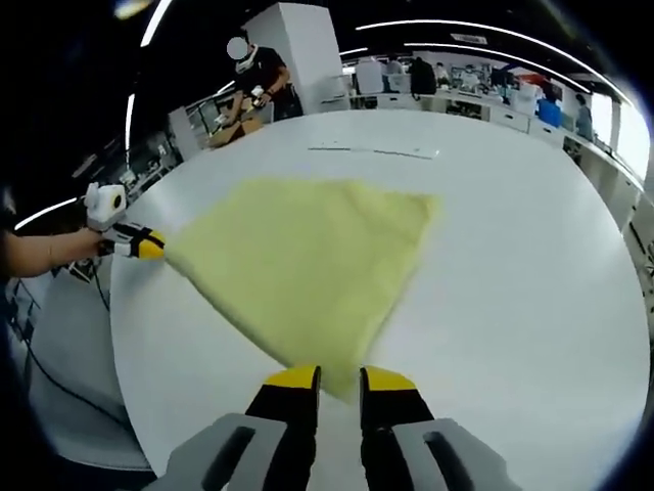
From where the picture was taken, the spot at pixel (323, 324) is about fifteen centimetres away.
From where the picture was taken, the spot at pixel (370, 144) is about forty-one centimetres away.
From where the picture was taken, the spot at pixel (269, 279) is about nineteen centimetres away.
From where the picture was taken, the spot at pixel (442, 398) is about ten centimetres away.
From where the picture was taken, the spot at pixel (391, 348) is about thirteen centimetres away.
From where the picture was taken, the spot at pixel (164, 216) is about forty-four centimetres away.
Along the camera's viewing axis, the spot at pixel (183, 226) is thirty-four centimetres out.
